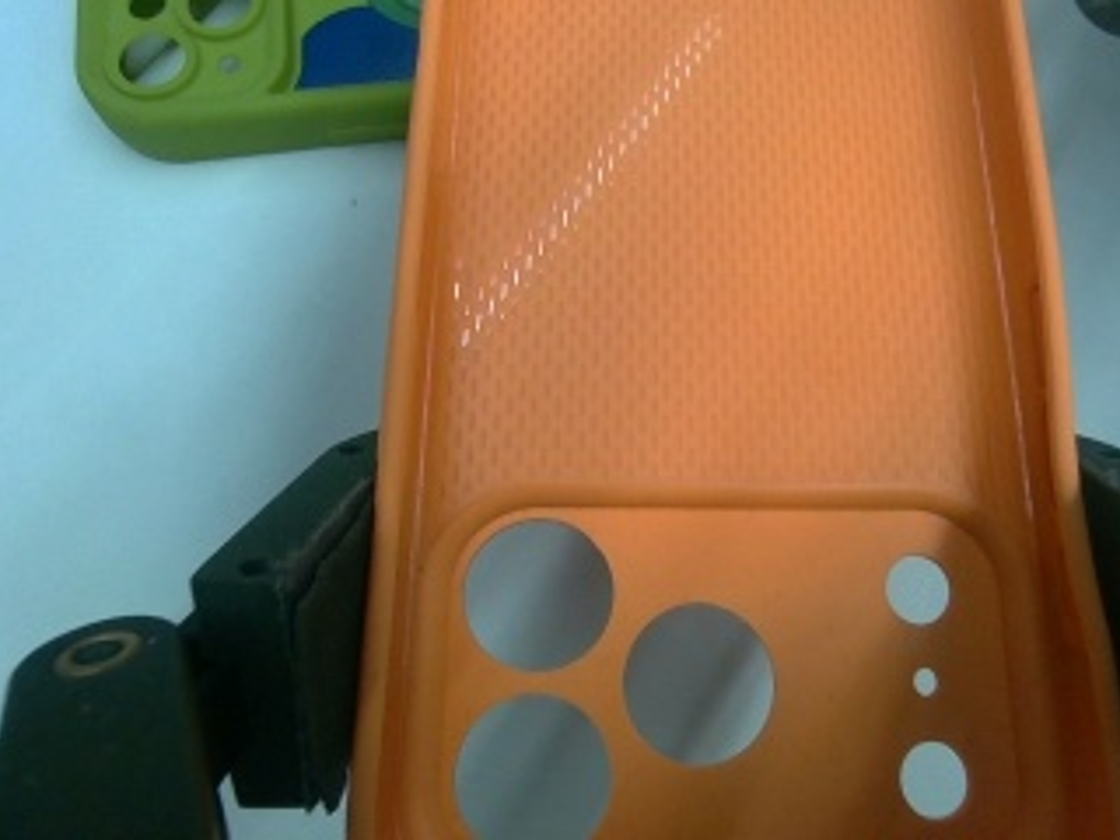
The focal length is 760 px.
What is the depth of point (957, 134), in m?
0.09
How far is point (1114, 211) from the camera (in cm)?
17.3
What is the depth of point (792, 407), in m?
0.08
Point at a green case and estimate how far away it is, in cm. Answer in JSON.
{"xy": [215, 78], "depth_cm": 15.0}
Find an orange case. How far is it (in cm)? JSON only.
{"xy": [729, 358], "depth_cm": 8.4}
